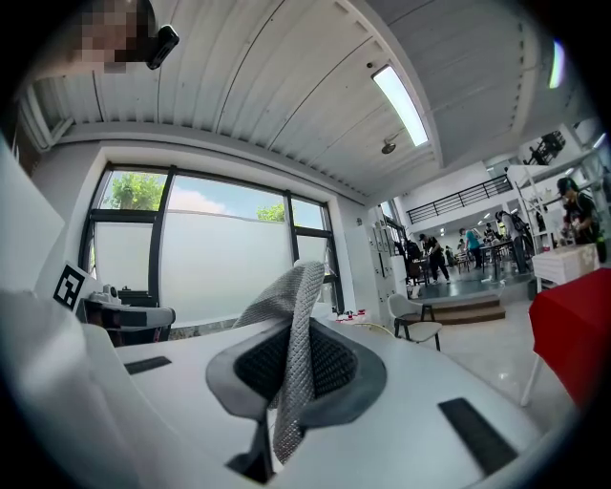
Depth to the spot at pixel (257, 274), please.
176.3 centimetres
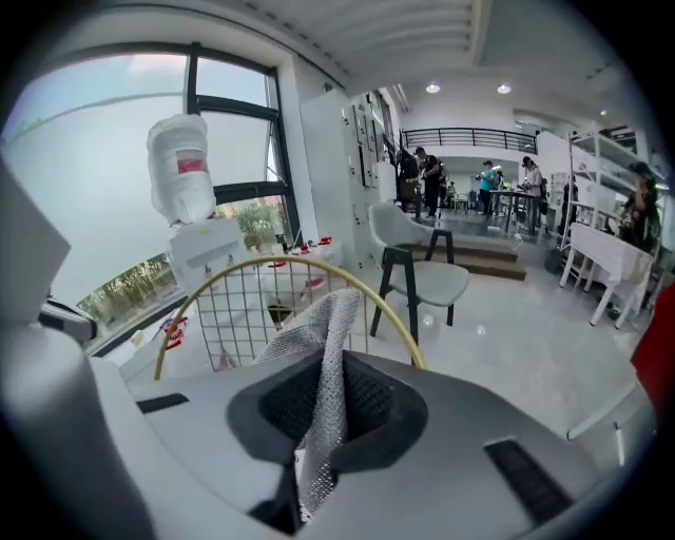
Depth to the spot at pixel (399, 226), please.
88.9 centimetres
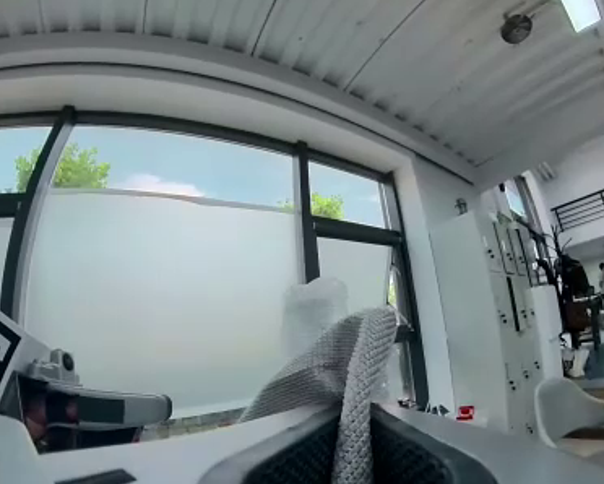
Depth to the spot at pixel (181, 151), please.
160.4 centimetres
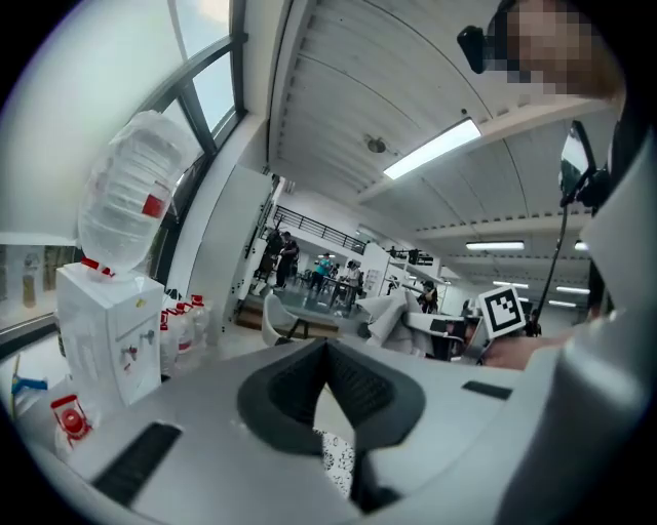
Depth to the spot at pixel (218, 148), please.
119.7 centimetres
